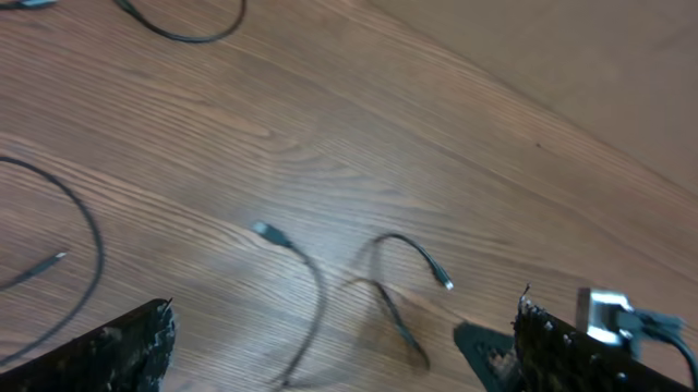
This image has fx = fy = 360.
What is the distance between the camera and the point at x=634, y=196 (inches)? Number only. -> 24.9
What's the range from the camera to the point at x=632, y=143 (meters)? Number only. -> 0.616
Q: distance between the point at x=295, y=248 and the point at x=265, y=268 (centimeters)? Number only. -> 4.0
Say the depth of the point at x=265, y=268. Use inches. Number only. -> 15.8
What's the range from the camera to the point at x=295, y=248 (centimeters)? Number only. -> 41.6
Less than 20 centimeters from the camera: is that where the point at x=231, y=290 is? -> No
